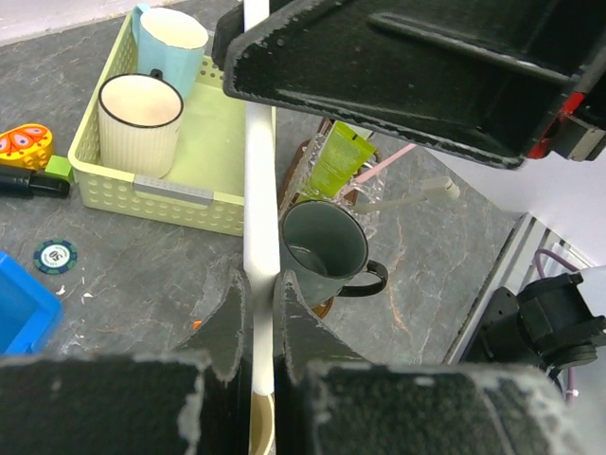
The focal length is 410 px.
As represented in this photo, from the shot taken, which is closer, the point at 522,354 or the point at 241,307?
the point at 241,307

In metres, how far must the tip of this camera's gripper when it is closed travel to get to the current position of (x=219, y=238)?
0.35

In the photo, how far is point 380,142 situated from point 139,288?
1.531 feet

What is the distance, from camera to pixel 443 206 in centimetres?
67.8

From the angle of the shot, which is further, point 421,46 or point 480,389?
point 421,46

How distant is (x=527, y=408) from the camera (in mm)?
33

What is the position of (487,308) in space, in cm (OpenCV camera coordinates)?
(25.0, 11.1, 57.8)

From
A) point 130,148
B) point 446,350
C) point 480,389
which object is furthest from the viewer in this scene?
point 446,350

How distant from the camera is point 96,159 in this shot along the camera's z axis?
1.522 ft

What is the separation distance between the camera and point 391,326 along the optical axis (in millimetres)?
509

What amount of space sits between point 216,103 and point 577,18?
0.56 meters

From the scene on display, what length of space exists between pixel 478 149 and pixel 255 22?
0.229 ft

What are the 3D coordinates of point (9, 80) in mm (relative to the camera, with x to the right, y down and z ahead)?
(-379, -191, 497)

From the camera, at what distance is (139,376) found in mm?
32

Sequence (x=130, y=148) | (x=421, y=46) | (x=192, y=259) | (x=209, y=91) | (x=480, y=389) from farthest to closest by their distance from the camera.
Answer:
(x=209, y=91), (x=192, y=259), (x=130, y=148), (x=421, y=46), (x=480, y=389)

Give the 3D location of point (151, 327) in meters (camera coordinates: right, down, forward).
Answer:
(-0.153, 0.100, 0.399)

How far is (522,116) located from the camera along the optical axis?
111 mm

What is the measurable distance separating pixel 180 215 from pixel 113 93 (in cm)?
14.9

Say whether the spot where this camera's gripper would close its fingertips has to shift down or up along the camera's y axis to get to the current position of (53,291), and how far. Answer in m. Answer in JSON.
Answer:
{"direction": "down", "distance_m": 0.043}

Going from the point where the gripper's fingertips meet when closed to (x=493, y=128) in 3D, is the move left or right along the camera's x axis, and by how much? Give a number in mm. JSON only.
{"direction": "right", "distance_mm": 66}

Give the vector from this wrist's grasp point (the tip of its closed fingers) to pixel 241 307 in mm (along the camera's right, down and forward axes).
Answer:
(-2, 1, -46)

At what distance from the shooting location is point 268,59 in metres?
0.10

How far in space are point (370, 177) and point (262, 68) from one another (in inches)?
15.76

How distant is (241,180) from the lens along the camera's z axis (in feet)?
1.78

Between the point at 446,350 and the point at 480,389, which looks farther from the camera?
the point at 446,350

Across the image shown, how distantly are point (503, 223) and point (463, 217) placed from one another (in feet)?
0.28

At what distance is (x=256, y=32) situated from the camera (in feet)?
0.30
